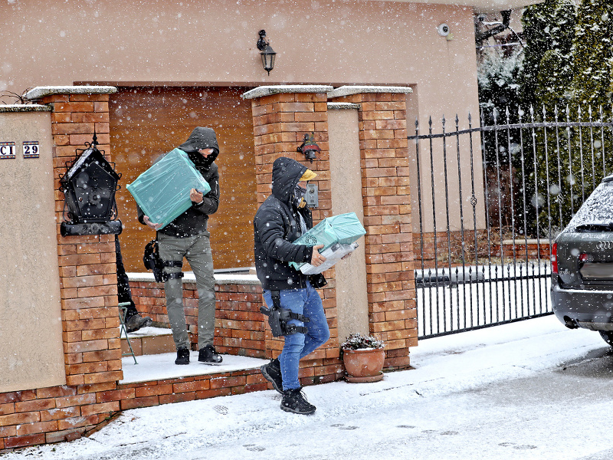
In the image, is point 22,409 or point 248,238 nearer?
point 22,409

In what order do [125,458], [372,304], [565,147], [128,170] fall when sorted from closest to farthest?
[125,458], [372,304], [128,170], [565,147]

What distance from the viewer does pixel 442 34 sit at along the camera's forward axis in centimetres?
2855

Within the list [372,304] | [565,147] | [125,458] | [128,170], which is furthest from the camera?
[565,147]

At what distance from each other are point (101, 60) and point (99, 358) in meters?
12.0

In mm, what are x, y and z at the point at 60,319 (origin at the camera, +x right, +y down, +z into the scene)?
(-1761, 640, 11141)

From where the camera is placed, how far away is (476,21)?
32.9 m

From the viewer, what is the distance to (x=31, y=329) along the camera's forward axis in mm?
10936

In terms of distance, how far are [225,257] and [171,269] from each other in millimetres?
12923

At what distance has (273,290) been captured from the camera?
11.3m

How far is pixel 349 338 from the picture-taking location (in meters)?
13.3

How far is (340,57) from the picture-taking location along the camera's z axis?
1039 inches

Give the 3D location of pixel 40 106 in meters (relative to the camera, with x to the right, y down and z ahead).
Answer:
(-1.88, -0.88, 10.99)

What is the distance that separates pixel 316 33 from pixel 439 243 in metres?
4.47

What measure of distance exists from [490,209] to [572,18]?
177 inches

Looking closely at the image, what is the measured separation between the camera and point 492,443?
9690 millimetres

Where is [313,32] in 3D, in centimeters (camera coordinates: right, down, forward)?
(11, -329, 2594)

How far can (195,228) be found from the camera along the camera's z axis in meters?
12.8

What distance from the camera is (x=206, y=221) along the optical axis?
13.0m

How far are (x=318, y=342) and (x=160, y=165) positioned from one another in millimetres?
1840

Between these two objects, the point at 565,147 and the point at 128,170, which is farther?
the point at 565,147

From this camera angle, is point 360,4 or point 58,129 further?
point 360,4

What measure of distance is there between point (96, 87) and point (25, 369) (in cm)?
211
